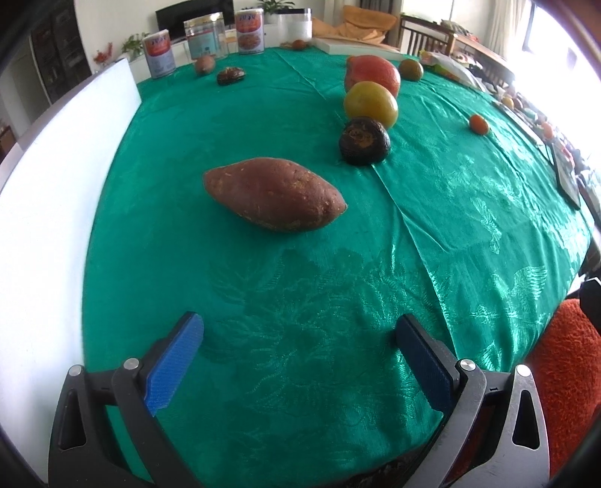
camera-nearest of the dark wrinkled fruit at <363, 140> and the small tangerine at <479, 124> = the dark wrinkled fruit
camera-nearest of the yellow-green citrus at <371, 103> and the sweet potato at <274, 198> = the sweet potato
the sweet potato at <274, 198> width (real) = 1.5 inches
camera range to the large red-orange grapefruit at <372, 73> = 7.1 inches
